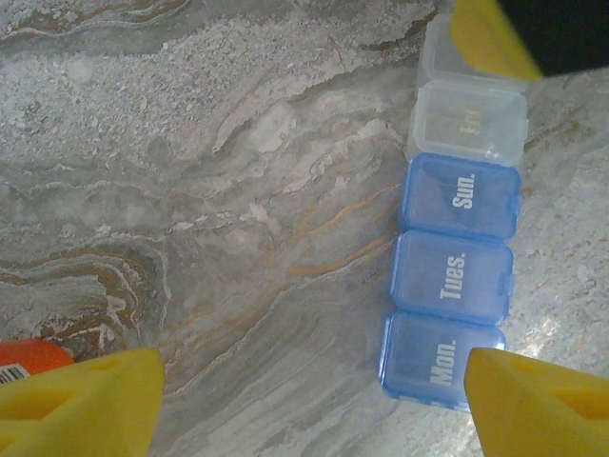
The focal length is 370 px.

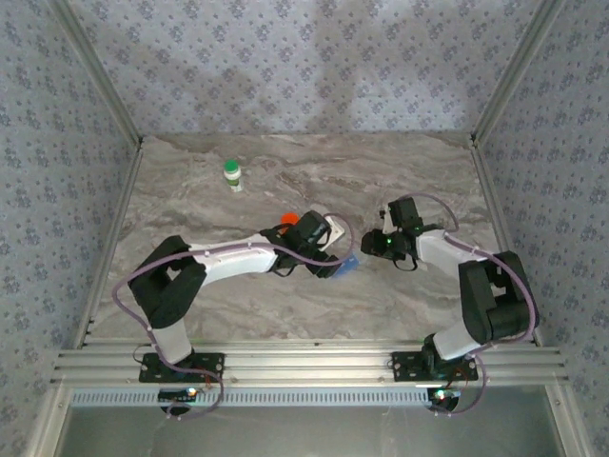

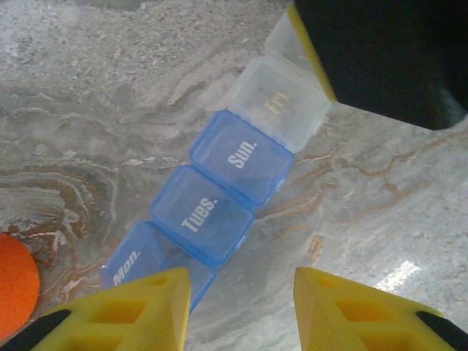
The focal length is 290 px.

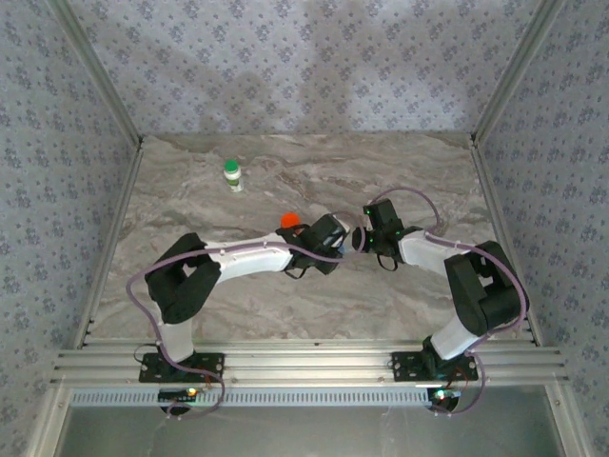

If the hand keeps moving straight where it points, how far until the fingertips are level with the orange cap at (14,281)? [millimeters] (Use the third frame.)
Around 20 millimeters.
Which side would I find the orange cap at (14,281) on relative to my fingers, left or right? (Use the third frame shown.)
Left.
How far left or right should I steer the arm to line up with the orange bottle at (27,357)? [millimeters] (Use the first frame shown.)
Left 98 millimeters.
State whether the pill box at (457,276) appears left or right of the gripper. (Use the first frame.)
Right.
